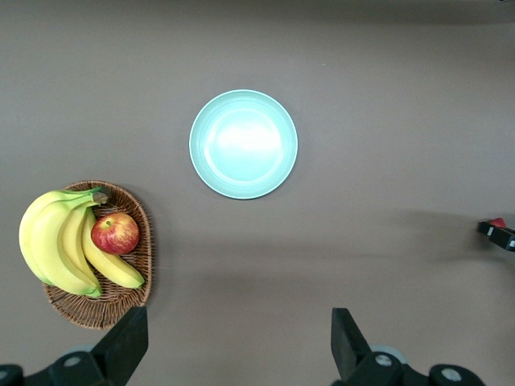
Prompt: Holding the gripper still, which way must the red apple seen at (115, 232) be shifted, left or right as the camera sees it, to end up at the gripper?
Response: Right

Prompt: If the robot was trying to centre the red apple, did its aim overshoot to the left?
Response: No

